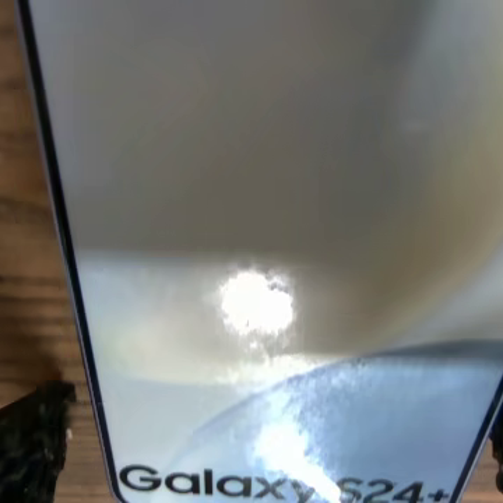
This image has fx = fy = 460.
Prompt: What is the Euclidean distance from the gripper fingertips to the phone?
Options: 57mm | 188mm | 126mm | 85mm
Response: 57mm

